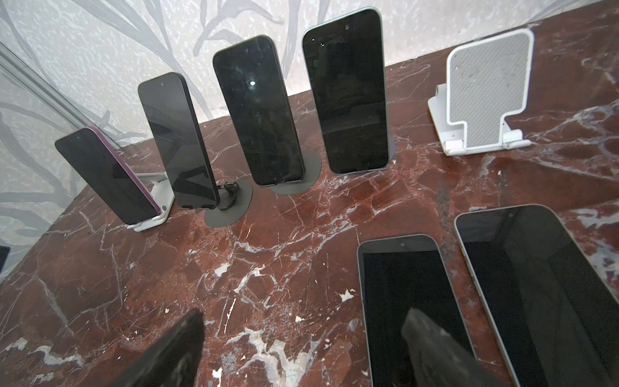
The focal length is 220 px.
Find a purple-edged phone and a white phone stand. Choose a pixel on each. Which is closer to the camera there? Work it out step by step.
Purple-edged phone: pixel (84, 148), depth ~ 30.4 cm
White phone stand: pixel (482, 94), depth ~ 21.6 cm
Depths: 21.6 < 30.4
Closer to the camera: white phone stand
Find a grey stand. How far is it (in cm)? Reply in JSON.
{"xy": [301, 187], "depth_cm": 30.7}
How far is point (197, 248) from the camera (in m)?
0.308
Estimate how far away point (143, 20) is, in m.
0.450
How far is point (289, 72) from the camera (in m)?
0.490
